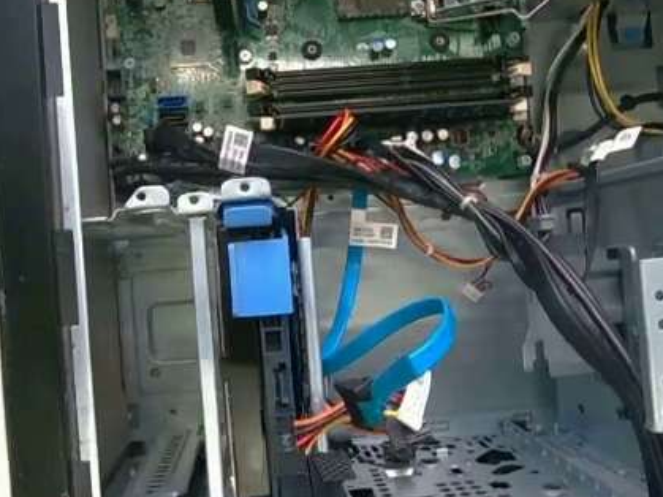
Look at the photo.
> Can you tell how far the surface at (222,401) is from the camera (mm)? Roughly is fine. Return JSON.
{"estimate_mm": 220}
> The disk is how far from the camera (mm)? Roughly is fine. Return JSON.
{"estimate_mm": 217}
